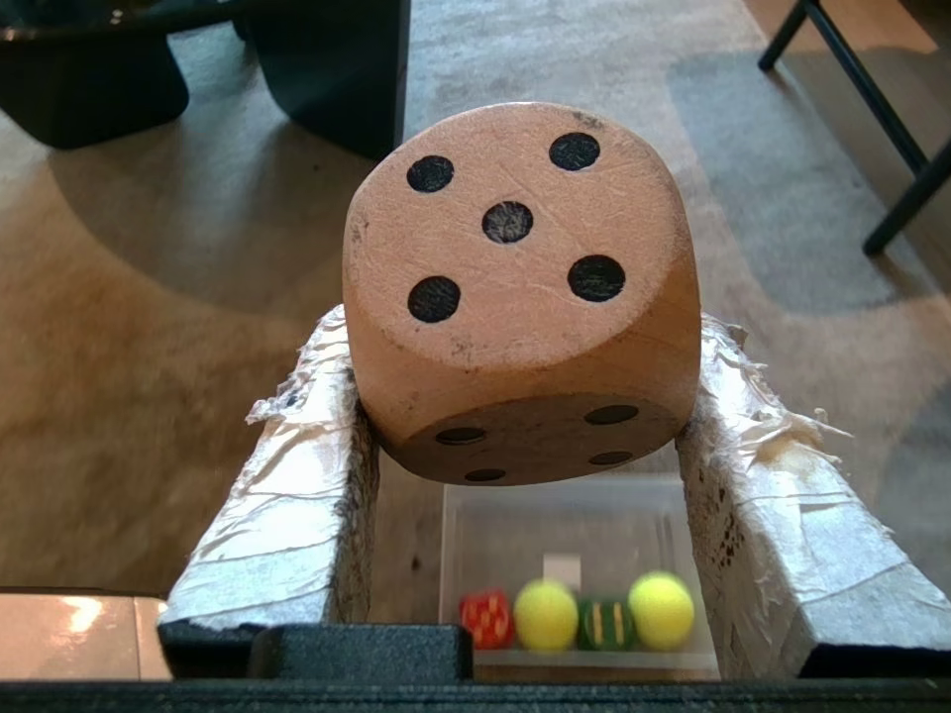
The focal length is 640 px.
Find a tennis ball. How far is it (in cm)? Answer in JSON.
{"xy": [659, 597], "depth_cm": 63.5}
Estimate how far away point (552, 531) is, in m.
0.72
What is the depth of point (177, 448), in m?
0.77
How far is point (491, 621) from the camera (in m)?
0.63
